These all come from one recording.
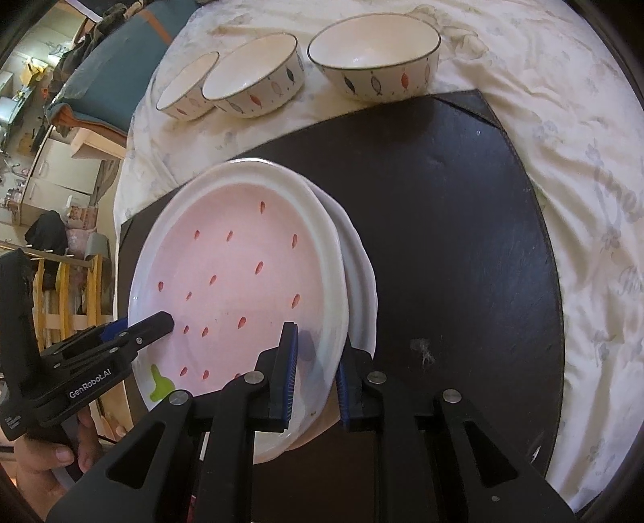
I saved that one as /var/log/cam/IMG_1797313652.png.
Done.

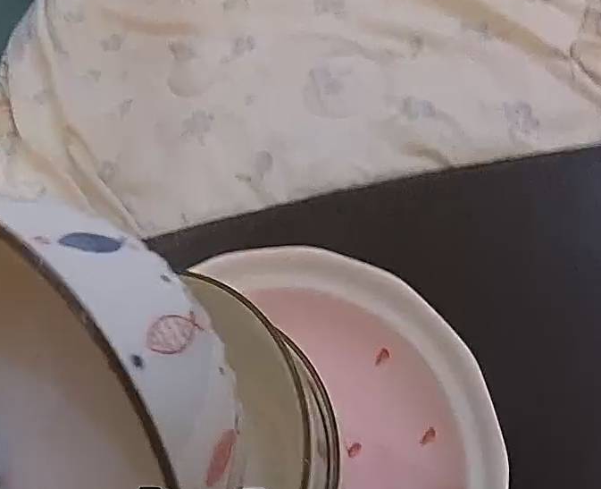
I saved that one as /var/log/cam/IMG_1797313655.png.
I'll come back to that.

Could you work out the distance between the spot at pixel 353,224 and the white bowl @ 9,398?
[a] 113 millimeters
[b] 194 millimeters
b
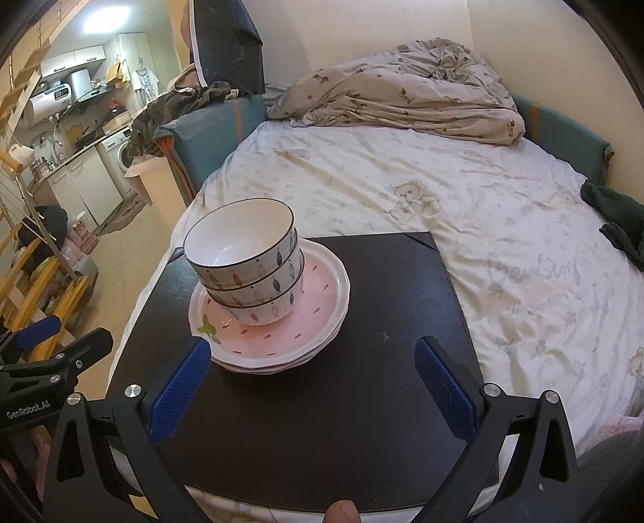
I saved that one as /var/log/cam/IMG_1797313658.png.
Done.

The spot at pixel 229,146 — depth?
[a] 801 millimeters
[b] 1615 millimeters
a
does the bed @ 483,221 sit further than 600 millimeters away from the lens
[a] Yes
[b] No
b
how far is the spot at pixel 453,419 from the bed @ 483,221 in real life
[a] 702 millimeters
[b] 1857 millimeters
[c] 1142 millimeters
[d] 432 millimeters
d
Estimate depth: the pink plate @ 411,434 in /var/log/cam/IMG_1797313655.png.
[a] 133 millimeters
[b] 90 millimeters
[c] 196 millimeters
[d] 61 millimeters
c
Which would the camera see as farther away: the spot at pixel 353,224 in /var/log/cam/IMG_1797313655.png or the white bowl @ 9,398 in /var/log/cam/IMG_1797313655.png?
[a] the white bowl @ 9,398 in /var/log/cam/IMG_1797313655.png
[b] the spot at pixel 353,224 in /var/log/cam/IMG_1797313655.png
b
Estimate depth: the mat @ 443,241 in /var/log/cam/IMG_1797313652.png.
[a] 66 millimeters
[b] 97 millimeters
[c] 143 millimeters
c
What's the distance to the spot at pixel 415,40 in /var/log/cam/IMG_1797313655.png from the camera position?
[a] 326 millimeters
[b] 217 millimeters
a
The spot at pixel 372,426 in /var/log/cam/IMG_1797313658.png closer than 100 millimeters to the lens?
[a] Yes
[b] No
b
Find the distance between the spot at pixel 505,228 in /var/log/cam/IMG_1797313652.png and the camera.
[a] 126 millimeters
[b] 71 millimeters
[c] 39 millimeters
a
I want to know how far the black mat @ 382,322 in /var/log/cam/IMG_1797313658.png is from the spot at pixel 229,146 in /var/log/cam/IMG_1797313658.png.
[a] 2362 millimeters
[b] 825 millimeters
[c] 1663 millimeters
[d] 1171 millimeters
b
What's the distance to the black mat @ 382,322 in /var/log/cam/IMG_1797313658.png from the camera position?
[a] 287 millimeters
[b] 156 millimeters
a
